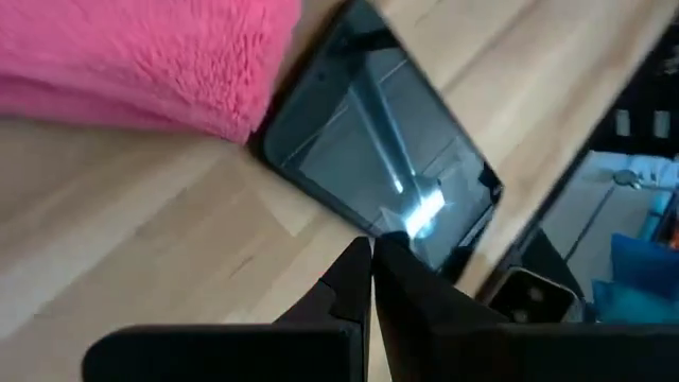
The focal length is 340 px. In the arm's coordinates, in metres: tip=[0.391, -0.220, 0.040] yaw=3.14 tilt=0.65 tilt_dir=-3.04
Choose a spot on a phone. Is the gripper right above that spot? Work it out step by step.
Phone: pixel (378, 169)
Where the gripper would land: (294, 212)
Gap right in the picture: about 0.046 m
Gap up in the picture: about 0.014 m
Picture right, in the arm's axes = (cos(yaw), sin(yaw)) = (cos(3.14), sin(3.14)) = (-1.000, 0.002)
Picture up, in the arm's axes = (-sin(yaw), cos(yaw)) = (-0.002, -1.000)
Move = gap right * picture right + gap up * picture up = 0.046 * (-1.000, 0.002) + 0.014 * (-0.002, -1.000) = (-0.046, -0.014) m
Target = tip + move = (0.391, -0.220) + (-0.046, -0.014) = (0.345, -0.234) m
Length of the move = sqrt((-0.046)^2 + (-0.014)^2) = 0.048 m
Lined up (within 0.02 m)? 0.048 >= 0.02, so no
